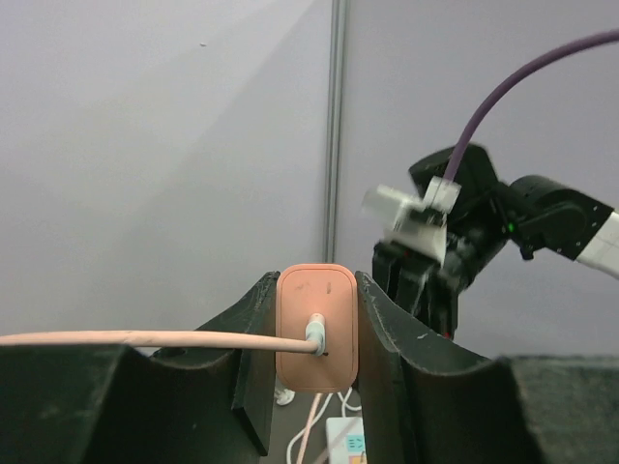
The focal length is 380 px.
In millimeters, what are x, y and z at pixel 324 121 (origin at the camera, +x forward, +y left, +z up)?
(1014, -27, 299)

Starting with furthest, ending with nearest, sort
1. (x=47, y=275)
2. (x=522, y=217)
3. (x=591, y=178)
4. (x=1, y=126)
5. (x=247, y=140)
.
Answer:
(x=247, y=140) → (x=591, y=178) → (x=47, y=275) → (x=1, y=126) → (x=522, y=217)

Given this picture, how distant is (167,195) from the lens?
0.744m

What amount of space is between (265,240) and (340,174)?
0.930 feet

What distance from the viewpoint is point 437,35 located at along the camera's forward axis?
2.635 ft

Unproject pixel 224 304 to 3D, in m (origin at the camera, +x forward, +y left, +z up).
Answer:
(0.931, 0.221, -0.176)

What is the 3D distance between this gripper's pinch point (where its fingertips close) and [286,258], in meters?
0.907

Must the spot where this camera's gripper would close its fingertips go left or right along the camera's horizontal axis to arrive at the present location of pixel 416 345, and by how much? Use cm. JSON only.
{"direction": "right", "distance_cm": 2.0}

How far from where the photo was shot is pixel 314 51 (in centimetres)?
92.8

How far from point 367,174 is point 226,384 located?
0.969 m

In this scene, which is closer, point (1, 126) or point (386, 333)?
point (386, 333)

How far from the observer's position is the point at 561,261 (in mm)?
739

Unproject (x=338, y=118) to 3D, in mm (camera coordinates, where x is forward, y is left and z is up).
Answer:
(1020, -67, 309)

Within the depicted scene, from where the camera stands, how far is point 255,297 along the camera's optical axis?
113 mm

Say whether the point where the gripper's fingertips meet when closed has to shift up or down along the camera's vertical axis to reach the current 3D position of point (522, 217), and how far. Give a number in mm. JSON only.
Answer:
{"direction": "up", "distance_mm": 32}

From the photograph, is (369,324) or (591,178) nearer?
(369,324)

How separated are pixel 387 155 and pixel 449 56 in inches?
10.12

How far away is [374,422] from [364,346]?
2.3 centimetres

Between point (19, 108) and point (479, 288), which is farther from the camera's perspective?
point (479, 288)

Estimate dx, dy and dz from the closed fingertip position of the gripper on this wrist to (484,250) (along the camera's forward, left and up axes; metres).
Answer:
(0.198, -0.156, 0.002)

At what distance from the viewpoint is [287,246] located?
3.420 feet

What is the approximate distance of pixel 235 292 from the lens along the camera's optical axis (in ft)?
3.103

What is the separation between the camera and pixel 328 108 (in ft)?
3.326

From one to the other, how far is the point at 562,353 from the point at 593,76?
1.759 feet

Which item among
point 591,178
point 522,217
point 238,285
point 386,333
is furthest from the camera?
point 238,285

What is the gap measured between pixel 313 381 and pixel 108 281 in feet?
2.298

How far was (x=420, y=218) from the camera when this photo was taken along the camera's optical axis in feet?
0.941
